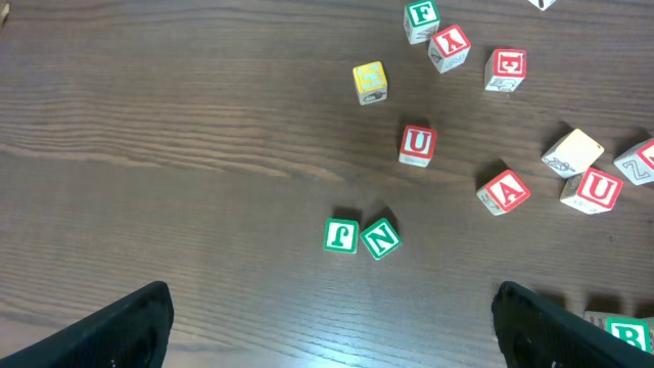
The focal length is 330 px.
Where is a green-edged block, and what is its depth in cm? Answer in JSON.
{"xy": [380, 238], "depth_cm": 30.8}
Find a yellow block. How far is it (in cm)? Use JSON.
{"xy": [369, 73], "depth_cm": 34.4}
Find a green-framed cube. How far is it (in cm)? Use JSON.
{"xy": [421, 21], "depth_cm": 34.8}
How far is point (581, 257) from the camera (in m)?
0.31
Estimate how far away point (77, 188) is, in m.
0.40
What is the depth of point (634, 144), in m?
0.32
